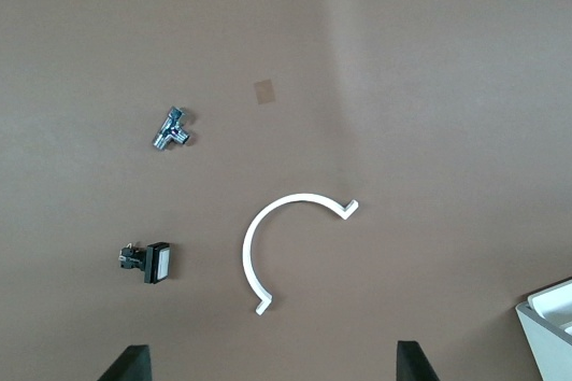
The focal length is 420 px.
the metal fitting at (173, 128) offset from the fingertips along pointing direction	0.40 metres
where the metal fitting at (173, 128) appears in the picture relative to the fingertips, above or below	Above
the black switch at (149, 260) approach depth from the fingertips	0.37 metres
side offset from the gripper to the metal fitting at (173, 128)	Left: 0.16 metres
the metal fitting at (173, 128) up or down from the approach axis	Up
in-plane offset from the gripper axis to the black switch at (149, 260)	Left: 0.19 metres, then down: 0.06 metres
